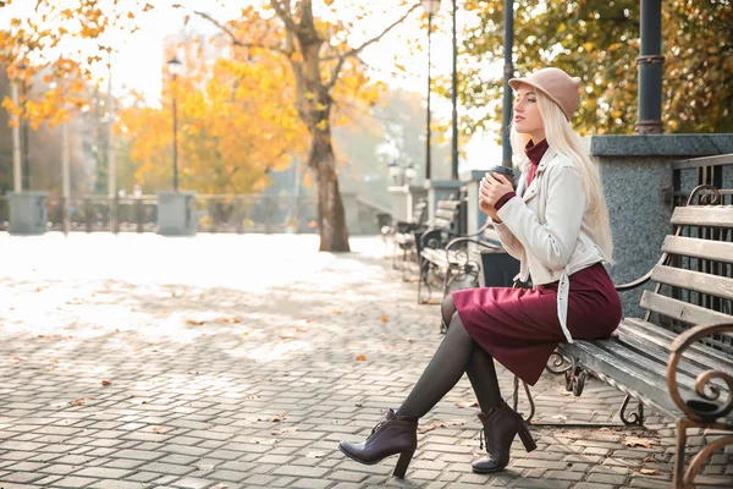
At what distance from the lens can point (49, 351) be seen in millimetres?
8062

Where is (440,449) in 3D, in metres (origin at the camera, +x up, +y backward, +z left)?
(-0.97, -4.90, -0.35)

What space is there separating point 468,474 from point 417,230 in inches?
459

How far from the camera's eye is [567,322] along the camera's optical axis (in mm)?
4293

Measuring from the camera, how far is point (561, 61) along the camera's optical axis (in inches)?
730

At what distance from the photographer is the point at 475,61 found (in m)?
23.4

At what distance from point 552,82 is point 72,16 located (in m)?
14.7

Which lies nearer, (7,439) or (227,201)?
(7,439)

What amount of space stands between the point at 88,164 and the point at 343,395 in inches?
2630

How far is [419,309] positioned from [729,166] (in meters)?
5.21

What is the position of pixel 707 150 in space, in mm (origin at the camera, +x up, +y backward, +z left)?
(585, -6488, -2138)

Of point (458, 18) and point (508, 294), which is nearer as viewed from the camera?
point (508, 294)

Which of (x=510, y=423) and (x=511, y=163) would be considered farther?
(x=511, y=163)

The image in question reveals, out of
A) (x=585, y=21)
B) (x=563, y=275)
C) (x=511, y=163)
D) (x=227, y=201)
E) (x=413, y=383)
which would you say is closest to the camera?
(x=563, y=275)

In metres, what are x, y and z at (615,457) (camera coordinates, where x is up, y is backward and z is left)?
(-0.97, -4.71, -1.13)

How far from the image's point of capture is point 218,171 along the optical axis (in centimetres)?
4862

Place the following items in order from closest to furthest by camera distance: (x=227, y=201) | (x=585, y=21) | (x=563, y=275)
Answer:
1. (x=563, y=275)
2. (x=585, y=21)
3. (x=227, y=201)

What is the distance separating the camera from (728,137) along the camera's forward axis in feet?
20.9

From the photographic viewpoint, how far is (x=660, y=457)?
4699 mm

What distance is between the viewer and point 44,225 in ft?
127

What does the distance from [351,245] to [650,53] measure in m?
22.3

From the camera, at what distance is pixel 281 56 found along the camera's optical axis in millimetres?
26891

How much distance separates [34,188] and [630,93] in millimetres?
46177
